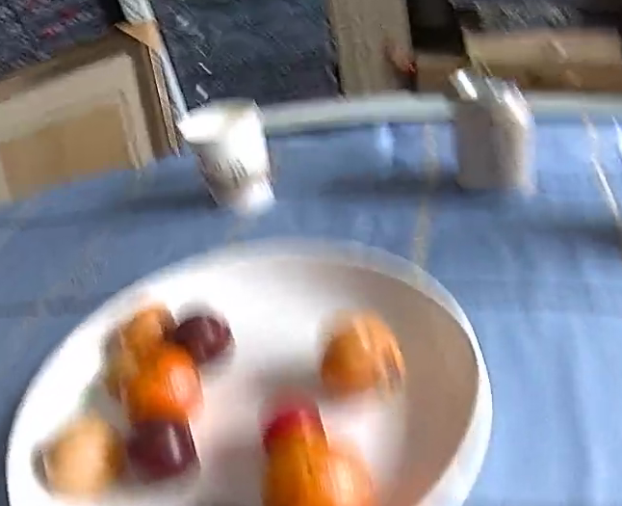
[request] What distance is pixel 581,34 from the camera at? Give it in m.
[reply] 1.144 m
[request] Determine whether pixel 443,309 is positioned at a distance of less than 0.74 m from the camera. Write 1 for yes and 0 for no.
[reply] 1
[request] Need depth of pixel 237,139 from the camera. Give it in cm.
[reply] 50.6 cm
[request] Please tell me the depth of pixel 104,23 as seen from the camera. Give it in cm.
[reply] 138.2 cm
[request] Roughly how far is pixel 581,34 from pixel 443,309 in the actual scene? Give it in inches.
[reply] 43.8 in
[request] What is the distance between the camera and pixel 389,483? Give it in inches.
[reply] 10.1 in
